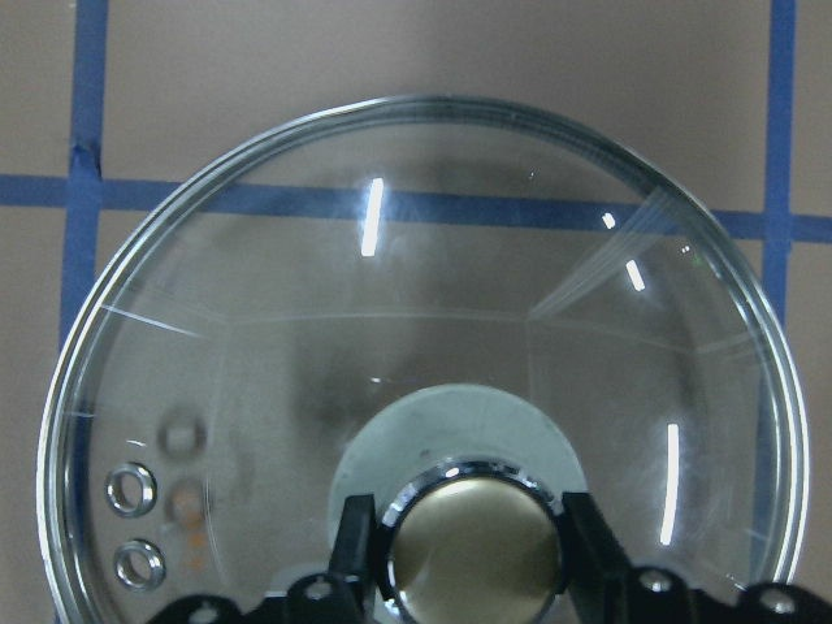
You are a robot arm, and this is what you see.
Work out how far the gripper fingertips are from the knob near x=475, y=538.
1.0 inches

